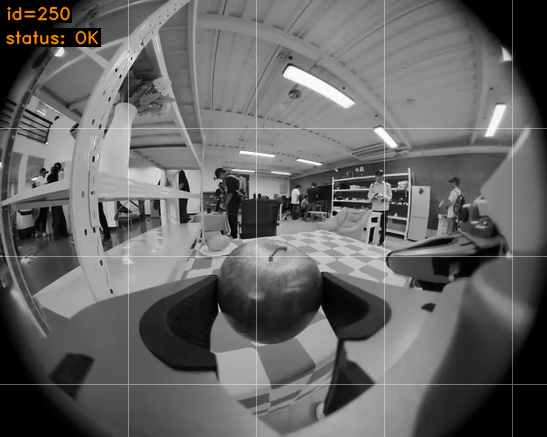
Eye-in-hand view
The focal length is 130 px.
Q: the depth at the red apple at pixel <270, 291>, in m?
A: about 0.05 m
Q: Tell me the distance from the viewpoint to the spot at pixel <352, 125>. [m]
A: about 2.52 m
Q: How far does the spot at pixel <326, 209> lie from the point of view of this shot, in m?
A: about 4.94 m
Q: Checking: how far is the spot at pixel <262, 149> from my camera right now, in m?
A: about 4.40 m
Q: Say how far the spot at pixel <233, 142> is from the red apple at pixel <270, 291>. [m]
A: about 4.57 m
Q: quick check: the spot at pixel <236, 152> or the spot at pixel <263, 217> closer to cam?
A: the spot at pixel <263, 217>
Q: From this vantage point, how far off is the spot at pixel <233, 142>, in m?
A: about 3.71 m
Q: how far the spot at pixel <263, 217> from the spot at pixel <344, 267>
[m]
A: about 1.30 m
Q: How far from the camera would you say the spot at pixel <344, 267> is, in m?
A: about 0.38 m
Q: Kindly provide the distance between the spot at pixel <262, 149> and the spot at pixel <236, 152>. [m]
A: about 0.94 m
